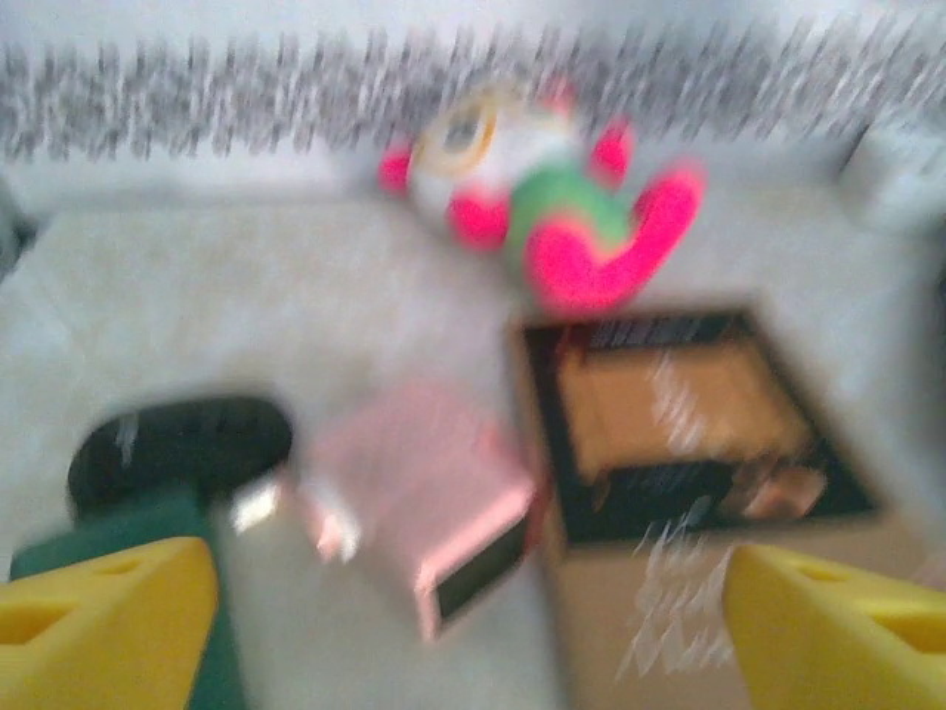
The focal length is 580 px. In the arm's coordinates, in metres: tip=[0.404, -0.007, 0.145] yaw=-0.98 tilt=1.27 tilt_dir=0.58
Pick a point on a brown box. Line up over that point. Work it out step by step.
Brown box: pixel (688, 422)
Going straight down, the gripper lands: below the image
Error right in the image ≈ 0.107 m
Error up in the image ≈ 0.134 m
Image right, in the arm's axes = (cos(yaw), sin(yaw)) = (cos(-0.98), sin(-0.98)) = (0.557, -0.830)
Image up, in the arm's axes = (-sin(yaw), cos(yaw)) = (0.830, 0.557)
Move = error right · image right + error up · image up = 0.107 · (0.557, -0.830) + 0.134 · (0.830, 0.557) = (0.171, -0.014) m
Target = tip + move = (0.404, -0.007) + (0.171, -0.014) = (0.575, -0.021) m
Length of the move = √(0.171² + (-0.014)²) = 0.172 m
Lined up to begin with (within 0.02 m)? 0.172 ≥ 0.02, so no
